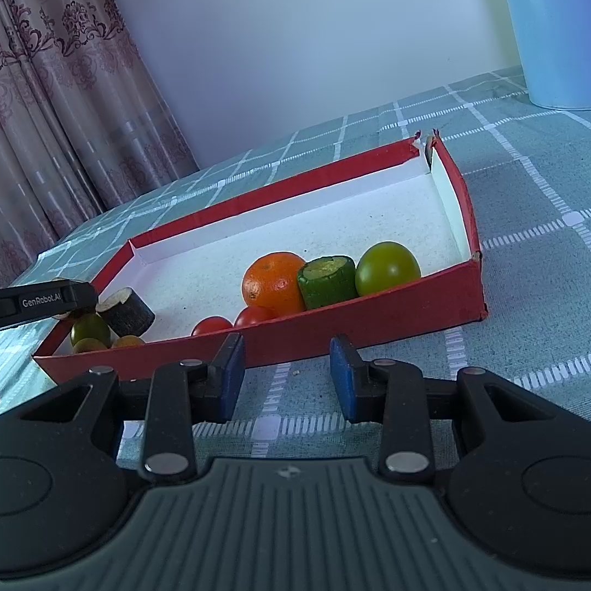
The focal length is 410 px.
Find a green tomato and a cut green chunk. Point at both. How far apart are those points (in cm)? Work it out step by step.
Green tomato: pixel (388, 264), depth ≈ 19.8 cm
Cut green chunk: pixel (326, 279), depth ≈ 21.0 cm
Offset across the image ≈ 3.0 cm
Depth offset = 21.0 - 19.8 = 1.2 cm
Total distance = √(offset across the image² + depth offset²) = √(3.0² + 1.2²) = 3.2 cm
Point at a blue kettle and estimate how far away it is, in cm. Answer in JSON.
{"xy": [567, 15], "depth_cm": 28.9}
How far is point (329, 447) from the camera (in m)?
0.154
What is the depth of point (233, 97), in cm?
129.2
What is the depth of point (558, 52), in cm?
32.0
